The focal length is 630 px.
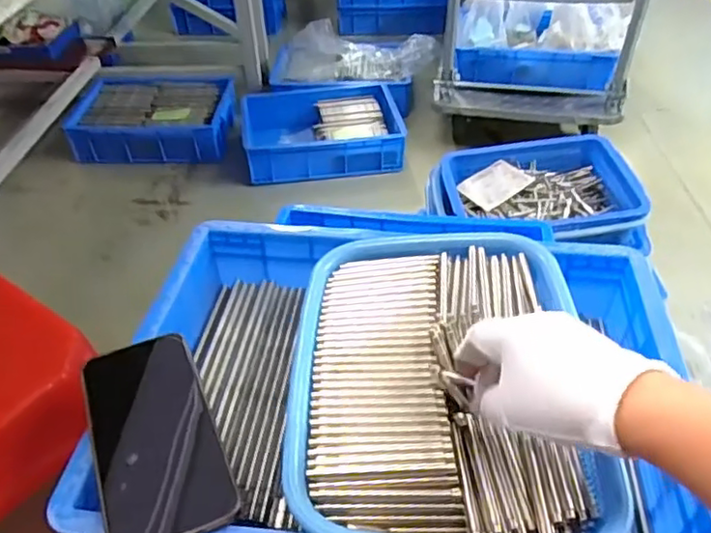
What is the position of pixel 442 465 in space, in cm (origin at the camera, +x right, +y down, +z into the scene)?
(5.6, 12.7, 39.9)

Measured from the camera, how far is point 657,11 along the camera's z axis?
2123 millimetres

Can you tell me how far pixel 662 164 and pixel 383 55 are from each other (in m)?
0.806

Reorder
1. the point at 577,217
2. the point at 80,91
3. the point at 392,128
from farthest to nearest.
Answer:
1. the point at 80,91
2. the point at 392,128
3. the point at 577,217

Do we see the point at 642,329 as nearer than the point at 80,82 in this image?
Yes

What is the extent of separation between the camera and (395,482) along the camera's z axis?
39.4 centimetres

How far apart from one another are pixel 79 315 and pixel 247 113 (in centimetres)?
81.2

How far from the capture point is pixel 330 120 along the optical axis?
1.646 metres

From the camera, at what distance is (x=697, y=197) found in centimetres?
148.6

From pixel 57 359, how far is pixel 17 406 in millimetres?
49

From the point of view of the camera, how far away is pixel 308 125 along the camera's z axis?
5.570 feet

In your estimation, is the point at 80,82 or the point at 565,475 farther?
the point at 80,82

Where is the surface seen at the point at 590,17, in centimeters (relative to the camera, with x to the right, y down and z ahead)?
(56.9, -60.2, 151.3)

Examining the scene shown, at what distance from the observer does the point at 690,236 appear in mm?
1350

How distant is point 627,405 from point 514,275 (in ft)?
0.752

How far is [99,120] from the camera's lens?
1.644m

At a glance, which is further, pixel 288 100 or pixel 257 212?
pixel 288 100

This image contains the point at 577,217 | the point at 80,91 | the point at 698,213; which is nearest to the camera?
the point at 577,217

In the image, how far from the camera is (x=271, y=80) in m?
1.813

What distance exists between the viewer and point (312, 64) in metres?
1.787

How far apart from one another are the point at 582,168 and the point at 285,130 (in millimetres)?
858

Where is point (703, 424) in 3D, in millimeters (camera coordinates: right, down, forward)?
(160, 73, 287)

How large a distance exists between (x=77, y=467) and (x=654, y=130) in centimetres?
173.4
